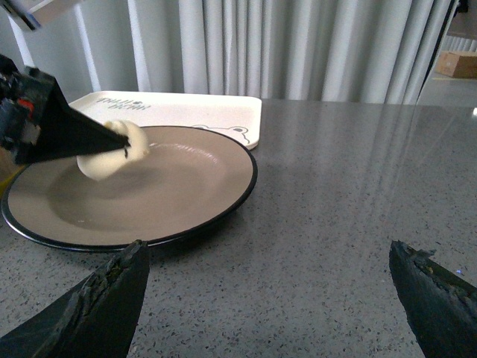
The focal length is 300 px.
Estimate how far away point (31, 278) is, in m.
0.232
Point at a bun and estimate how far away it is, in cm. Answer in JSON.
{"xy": [104, 160], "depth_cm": 26.8}
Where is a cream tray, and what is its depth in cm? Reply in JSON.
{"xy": [179, 107], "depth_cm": 63.1}
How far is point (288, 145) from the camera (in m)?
0.470
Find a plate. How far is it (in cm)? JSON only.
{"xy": [186, 194], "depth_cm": 30.6}
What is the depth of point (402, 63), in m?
0.644
